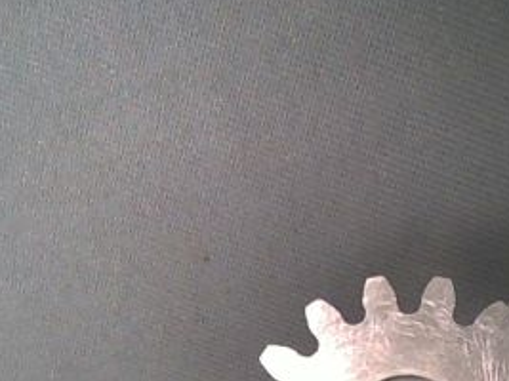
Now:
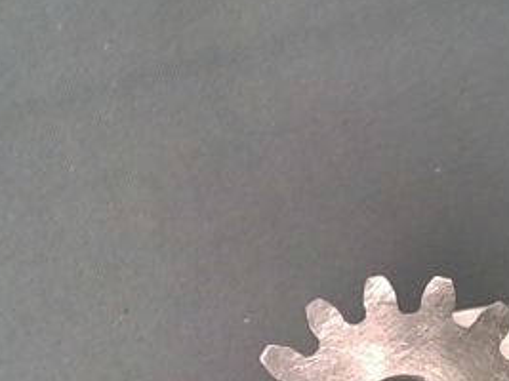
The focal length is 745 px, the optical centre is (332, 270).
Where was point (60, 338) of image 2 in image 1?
[126, 291]
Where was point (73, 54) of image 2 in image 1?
out of view
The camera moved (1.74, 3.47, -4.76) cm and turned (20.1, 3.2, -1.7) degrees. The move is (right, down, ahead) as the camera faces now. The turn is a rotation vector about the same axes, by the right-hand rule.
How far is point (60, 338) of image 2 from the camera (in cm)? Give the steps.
In image 1: (126, 291)
Lens distortion: small
Without the rotation = (126, 291) rotated by (-20.1, -3.2, 1.7) degrees = (58, 562)
Shift in y = 562 - 338 = 224 px
Pixels from centre = 562 - 270 = 292 px
Depth = (focal length * move down - pixels from centre * move ahead) / shift = (745 * 3.47 - 292 * (-4.76)) / 224 = (2585.15 - (-1389.92)) / 224 = 3975.07 / 224 = 17.7 cm
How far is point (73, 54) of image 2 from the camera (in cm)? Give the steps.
In image 1: out of view, so can't triangulate
Depth by eye: about 17.8 cm
